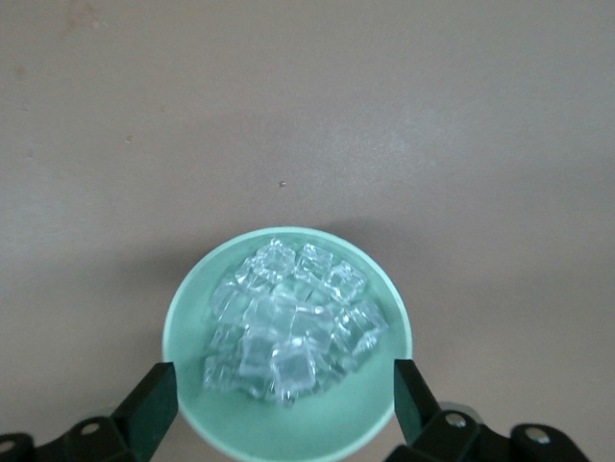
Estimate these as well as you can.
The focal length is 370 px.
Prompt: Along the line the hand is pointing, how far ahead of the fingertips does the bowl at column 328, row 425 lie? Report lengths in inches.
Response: Approx. 1.9 in

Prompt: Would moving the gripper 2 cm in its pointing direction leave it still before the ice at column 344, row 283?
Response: Yes

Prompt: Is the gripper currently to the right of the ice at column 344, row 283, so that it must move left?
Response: No

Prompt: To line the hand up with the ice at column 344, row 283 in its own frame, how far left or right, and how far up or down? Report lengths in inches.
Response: 1.2 in right, 1.0 in up

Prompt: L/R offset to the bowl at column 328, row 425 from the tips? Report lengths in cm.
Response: 2.2 cm right

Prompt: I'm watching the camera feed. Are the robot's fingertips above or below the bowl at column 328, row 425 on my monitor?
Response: Above

